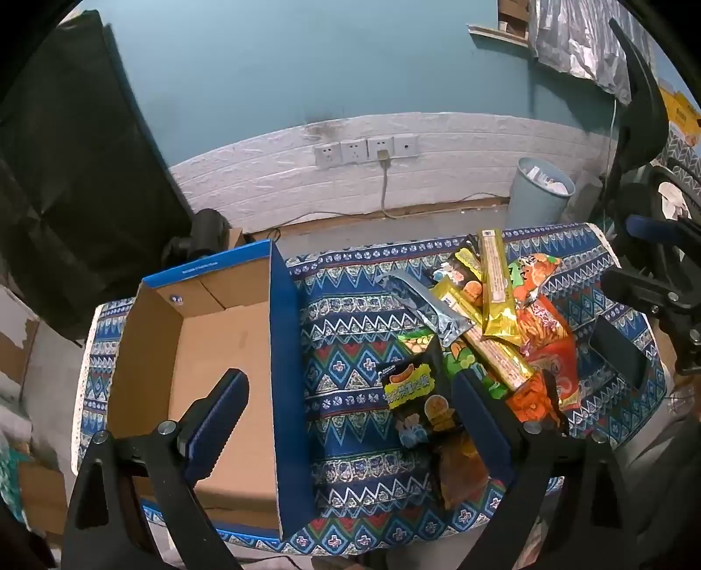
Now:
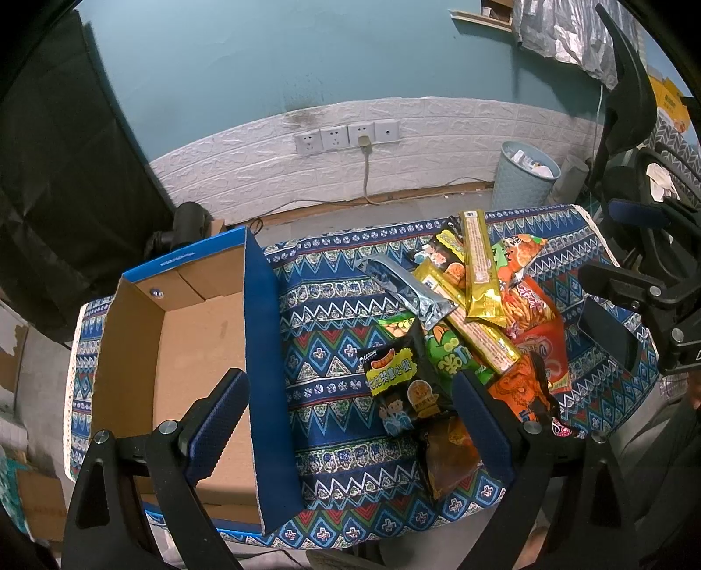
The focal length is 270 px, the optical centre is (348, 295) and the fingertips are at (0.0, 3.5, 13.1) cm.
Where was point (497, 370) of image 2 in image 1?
[511, 387]
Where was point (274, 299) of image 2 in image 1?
[295, 311]
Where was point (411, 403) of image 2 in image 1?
[427, 417]
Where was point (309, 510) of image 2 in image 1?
[323, 517]
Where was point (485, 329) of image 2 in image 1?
[500, 347]
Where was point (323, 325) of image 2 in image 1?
[343, 339]
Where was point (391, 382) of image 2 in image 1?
[408, 397]
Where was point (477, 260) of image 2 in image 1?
[494, 279]
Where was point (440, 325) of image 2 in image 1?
[457, 342]
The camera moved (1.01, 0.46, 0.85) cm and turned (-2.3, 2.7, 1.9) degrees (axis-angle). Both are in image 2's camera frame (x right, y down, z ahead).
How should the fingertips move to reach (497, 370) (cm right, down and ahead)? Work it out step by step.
Match in image 1: (511, 387)
Lens distortion: too large to triangulate
Estimated depth ≈ 24.6 cm
Right of the camera ≈ 15.8 cm
Down from the camera ≈ 7.9 cm
From the fingertips = (right, down, depth) - fingertips = (15.8, 7.9, 24.6) - (0.0, 3.5, 13.1) = (15.8, 4.4, 11.5) cm
Between the fingers? no
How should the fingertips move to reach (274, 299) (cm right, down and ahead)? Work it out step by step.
Match in image 1: (295, 311)
Lens distortion: small
With the camera's turn undone = (295, 311) rotated by (2.3, -2.7, -1.9) degrees = (282, 302)
Disparity in x = 282 - 274 = 8 px, too small to triangulate
Estimated depth ≈ 33.2 cm
Right of the camera ≈ -9.5 cm
Down from the camera ≈ 0.5 cm
From the fingertips = (right, down, depth) - fingertips = (-9.5, 0.5, 33.2) - (0.0, 3.5, 13.1) = (-9.5, -3.0, 20.1) cm
Between the fingers? no
